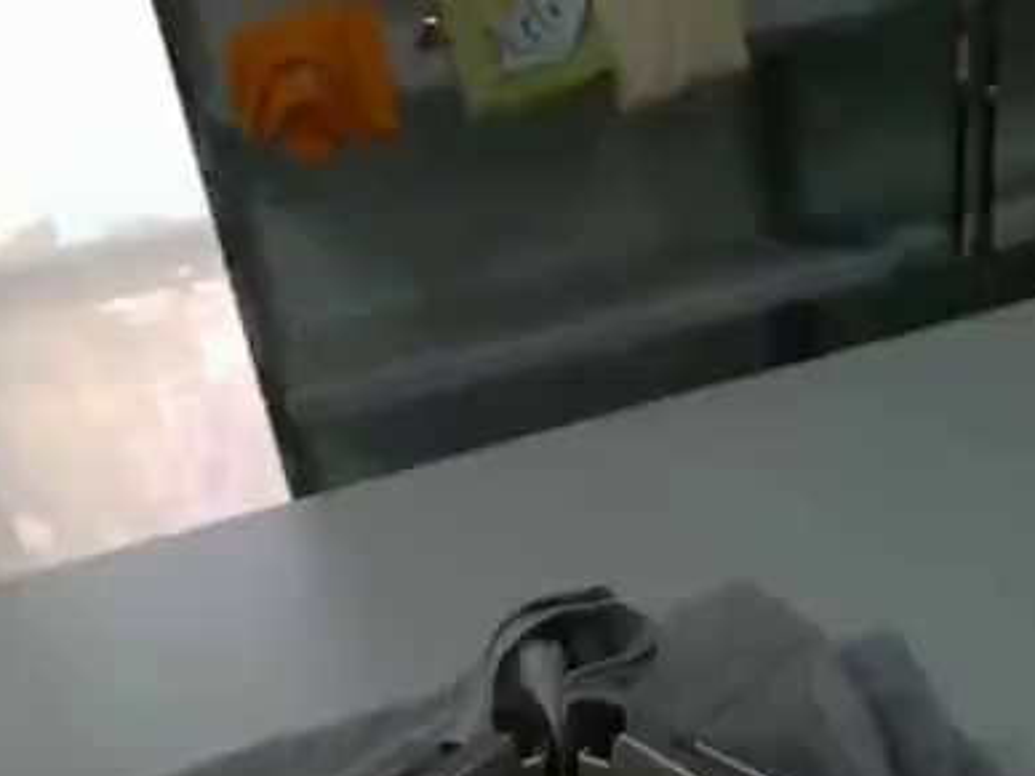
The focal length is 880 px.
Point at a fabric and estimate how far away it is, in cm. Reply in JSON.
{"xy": [313, 81], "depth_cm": 99.4}
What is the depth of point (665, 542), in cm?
45.9
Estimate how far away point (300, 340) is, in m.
1.410
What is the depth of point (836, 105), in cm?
134.7
